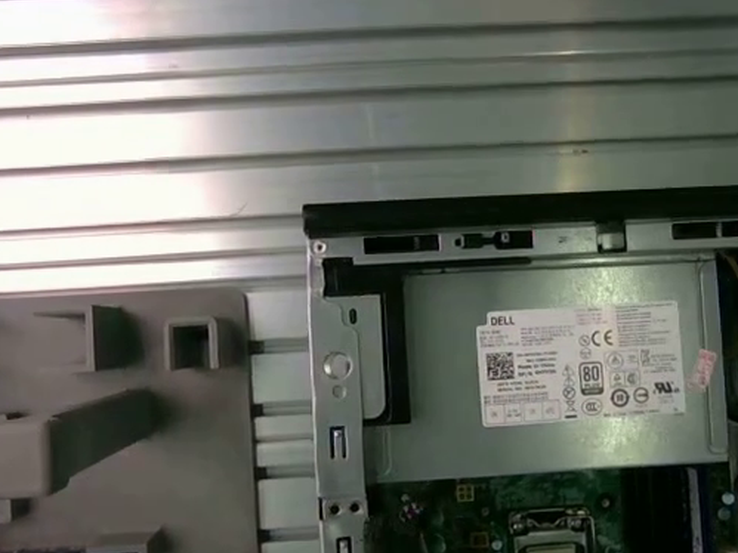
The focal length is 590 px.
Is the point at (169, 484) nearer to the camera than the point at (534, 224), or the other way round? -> the point at (534, 224)
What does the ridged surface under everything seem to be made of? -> Shiny metal, possibly aluminium
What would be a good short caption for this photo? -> Opened Dell desktop computer on a ridged metal surface
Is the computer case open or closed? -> The case is open, with its insides showing.
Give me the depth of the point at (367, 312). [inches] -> 8.0 in
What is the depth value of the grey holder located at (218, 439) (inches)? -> 14.1 in
